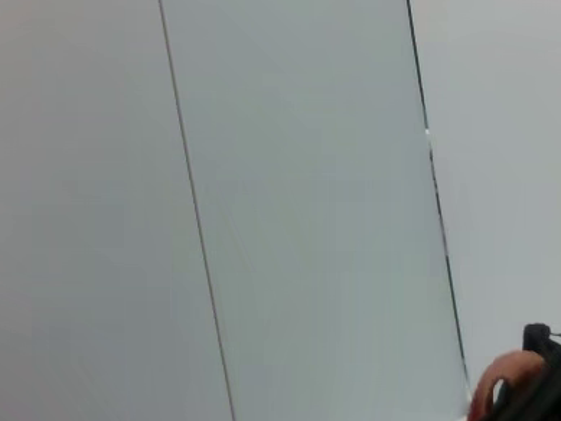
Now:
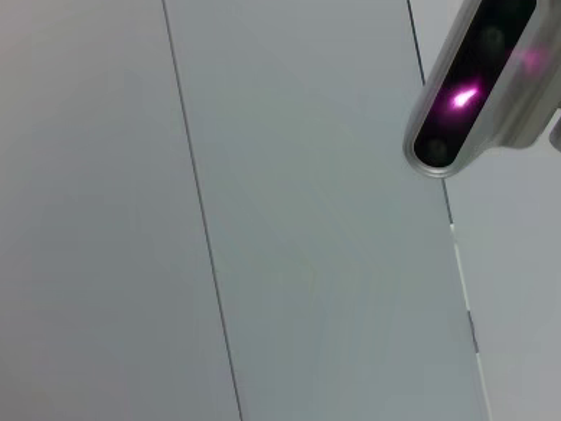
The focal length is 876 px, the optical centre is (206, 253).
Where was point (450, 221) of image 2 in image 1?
[424, 119]
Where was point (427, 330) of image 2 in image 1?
[397, 229]
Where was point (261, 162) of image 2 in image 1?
[237, 51]
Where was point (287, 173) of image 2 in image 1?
[263, 64]
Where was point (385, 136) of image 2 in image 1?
[363, 28]
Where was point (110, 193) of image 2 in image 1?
[80, 78]
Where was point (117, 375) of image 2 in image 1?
[88, 267]
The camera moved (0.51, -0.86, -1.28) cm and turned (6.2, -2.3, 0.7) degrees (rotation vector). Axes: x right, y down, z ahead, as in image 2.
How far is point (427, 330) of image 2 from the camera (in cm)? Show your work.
Same point in image 1: (397, 229)
Lens distortion: small
Without the rotation = (397, 229) rotated by (-6.2, 2.3, -0.7) degrees = (435, 322)
Shift in x = 435 - 427 = 8 px, too small to triangulate
Depth ≈ 81.4 cm
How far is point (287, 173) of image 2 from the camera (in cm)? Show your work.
Same point in image 1: (263, 64)
Lens distortion: small
Without the rotation = (263, 64) rotated by (-6.2, 2.3, -0.7) degrees = (295, 160)
Shift in y = 160 - 173 = -13 px
Pixels from centre = 160 - 253 = -93 px
Depth = (focal length · move down - pixels from centre · move ahead) / shift = (876 · (-0.86) - (-93) · (-1.28)) / (-13) = (-753.36 - 119.04) / (-13) = -872.4 / (-13) = 67.1 cm
